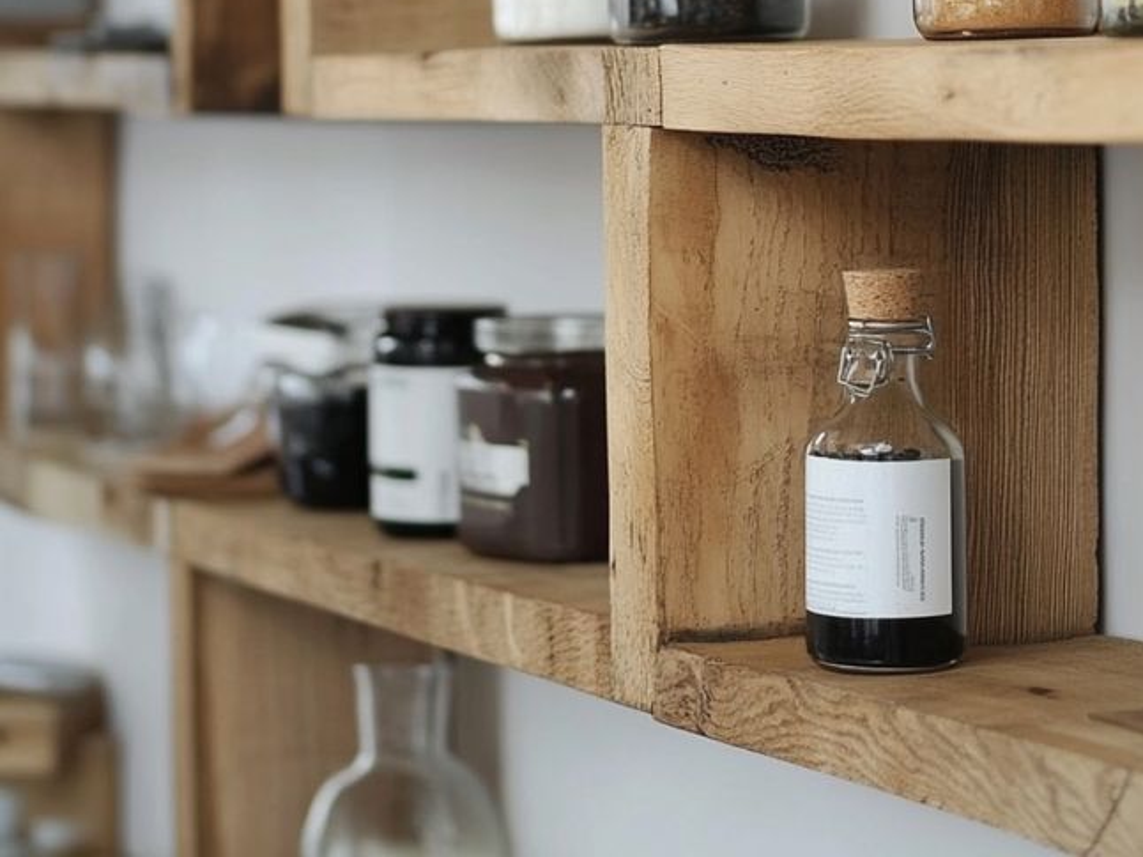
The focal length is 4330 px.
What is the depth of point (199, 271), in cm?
305.3
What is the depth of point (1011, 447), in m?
2.082
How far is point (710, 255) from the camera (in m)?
2.076
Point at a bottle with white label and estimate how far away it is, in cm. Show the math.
Pixel: (883, 498)
Edge pixels: (883, 670), (887, 268)
Apparent size = √((887 − 883)² + (670 − 268)²) = 402 px
Real size ≈ 18.4 cm
Distance from the camera = focal length × real size ÷ apparent size = 4330 × 18.4 ÷ 402 = 198.2 cm
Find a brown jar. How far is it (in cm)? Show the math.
Pixel: (535, 440)
Edge pixels: (533, 558), (538, 316)
Apparent size = √((538 − 533)² + (558 − 316)²) = 242 px
Real size ≈ 12.7 cm
Distance from the camera = focal length × real size ÷ apparent size = 4330 × 12.7 ÷ 242 = 227.2 cm
